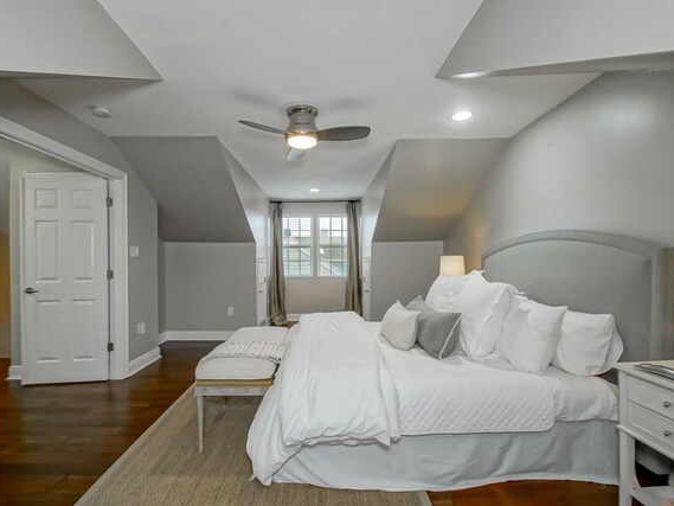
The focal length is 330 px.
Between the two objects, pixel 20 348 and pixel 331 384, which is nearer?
pixel 331 384

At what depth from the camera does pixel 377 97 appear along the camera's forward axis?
2445mm

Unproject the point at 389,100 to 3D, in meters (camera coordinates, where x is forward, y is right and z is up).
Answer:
(2.49, 0.39, 1.14)

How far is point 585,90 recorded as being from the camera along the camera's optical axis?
2300 mm

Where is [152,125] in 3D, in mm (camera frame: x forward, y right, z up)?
(2900, -1643, 1135)

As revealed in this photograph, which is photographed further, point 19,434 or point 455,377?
point 19,434

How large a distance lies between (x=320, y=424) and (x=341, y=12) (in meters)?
2.02

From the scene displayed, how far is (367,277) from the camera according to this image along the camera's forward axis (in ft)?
17.2

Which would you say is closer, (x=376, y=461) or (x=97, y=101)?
(x=376, y=461)

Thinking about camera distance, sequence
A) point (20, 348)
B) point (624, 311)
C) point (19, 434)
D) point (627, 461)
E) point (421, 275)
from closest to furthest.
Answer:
point (627, 461), point (624, 311), point (19, 434), point (20, 348), point (421, 275)

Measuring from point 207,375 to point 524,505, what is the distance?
1865mm

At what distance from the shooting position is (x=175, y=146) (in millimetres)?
3283

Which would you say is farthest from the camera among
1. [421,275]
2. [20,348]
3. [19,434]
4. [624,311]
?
[421,275]

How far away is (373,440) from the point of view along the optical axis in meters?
1.72

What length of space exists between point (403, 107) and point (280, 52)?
1107 millimetres

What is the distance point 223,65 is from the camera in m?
2.01

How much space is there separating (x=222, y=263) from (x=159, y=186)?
1570mm

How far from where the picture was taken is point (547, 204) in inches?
105

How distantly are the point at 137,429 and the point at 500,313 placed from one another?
2684 millimetres

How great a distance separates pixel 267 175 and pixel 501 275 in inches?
122

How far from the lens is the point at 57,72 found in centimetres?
151

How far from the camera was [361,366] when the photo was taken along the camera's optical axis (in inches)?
73.5

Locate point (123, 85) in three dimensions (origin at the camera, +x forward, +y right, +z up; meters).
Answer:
(2.23, -1.46, 1.14)
